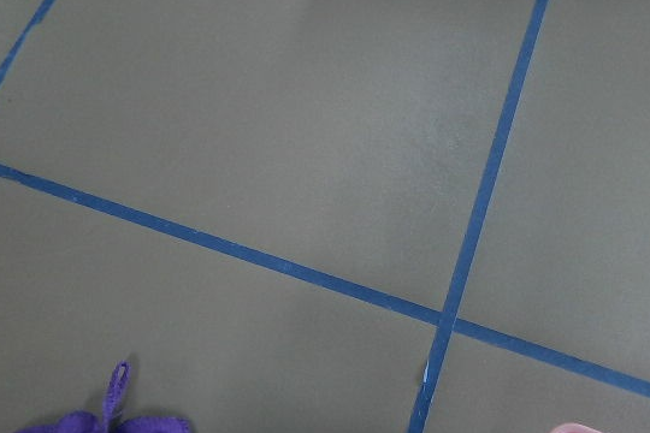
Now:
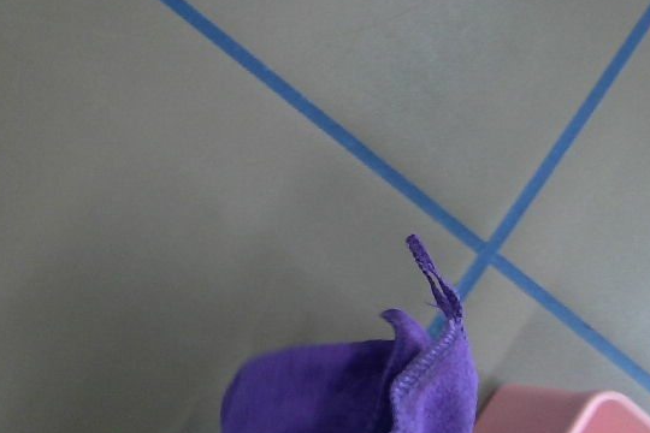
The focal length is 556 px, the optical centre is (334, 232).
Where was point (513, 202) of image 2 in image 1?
[455, 266]
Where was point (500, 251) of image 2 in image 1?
[458, 316]
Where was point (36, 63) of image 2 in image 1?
[13, 296]
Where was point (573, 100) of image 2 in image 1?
[479, 155]
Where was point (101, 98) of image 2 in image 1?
[69, 305]
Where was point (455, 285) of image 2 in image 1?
[425, 363]
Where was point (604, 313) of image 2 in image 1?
[589, 340]
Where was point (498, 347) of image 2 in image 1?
[490, 409]
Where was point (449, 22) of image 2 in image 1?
[342, 134]
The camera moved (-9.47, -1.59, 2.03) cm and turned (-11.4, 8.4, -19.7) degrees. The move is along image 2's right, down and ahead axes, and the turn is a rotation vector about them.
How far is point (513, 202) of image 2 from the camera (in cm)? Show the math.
Same point in image 1: (455, 266)
Lens distortion: small
Corrected for the turn = (455, 266) rotated by (11.4, -8.4, 19.7) degrees = (374, 182)
Shift in x = 374 - 513 = -139 px
Pixels from centre = 374 - 334 = 40 px
Depth = (focal length × move right - pixels from centre × move ahead) / shift = (556 × (-9.47) - 40 × 2.03) / (-139) = (-5265.32 - 81.2) / (-139) = -5346.52 / (-139) = 38.5 cm
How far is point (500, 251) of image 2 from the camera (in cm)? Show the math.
Same point in image 1: (458, 316)
Lens distortion: small
Corrected for the turn = (458, 316) rotated by (11.4, -8.4, 19.7) degrees = (359, 228)
Shift in x = 359 - 500 = -141 px
Pixels from centre = 359 - 334 = 25 px
Depth = (focal length × move right - pixels from centre × move ahead) / shift = (556 × (-9.47) - 25 × 2.03) / (-141) = (-5265.32 - 50.75) / (-141) = -5316.07 / (-141) = 37.7 cm
